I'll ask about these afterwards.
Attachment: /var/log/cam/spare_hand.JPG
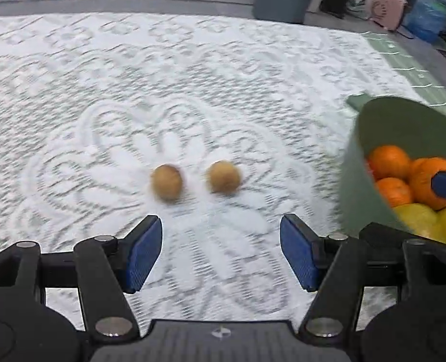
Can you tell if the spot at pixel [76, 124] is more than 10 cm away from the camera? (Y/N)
Y
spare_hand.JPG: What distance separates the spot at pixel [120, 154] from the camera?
The camera is 29.8 cm from the spot at pixel [120, 154].
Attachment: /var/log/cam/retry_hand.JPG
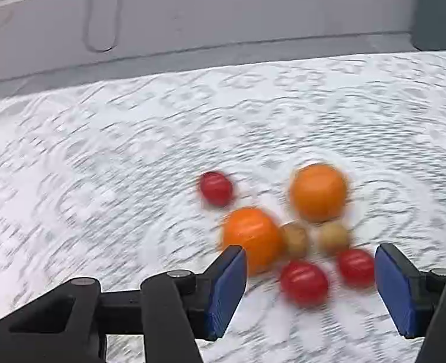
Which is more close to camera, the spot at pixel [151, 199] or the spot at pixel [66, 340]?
Pretty sure it's the spot at pixel [66, 340].
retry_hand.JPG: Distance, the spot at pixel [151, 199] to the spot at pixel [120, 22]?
It comes to 128.9 cm.
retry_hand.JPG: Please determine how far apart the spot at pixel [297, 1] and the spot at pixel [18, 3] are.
Close to 104.2 cm.
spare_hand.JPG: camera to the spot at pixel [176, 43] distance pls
The spot at pixel [176, 43] sits about 43.5 cm away.
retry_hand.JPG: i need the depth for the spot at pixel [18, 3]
It's 140.2 cm away.
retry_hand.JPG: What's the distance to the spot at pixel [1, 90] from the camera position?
Depth: 153.9 cm.
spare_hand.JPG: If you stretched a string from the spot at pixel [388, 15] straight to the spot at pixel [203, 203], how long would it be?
213.8 cm or so.
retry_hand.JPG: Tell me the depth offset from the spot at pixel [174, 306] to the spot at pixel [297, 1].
140.1 cm, approximately.
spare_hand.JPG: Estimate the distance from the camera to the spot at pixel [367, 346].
It's 5.6 cm away.
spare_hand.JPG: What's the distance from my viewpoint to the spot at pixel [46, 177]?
Its depth is about 26.4 cm.
